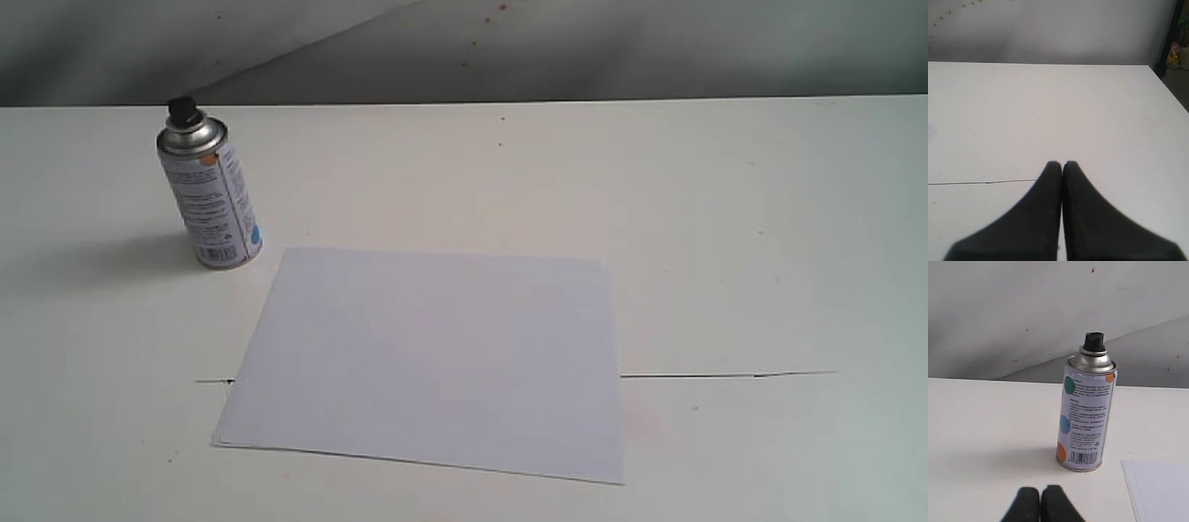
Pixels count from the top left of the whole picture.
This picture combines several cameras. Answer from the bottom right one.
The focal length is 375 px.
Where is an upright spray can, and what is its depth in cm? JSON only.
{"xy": [1086, 410], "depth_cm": 38.5}
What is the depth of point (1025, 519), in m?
0.10
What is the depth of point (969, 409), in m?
0.59
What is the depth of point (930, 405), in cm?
59.4
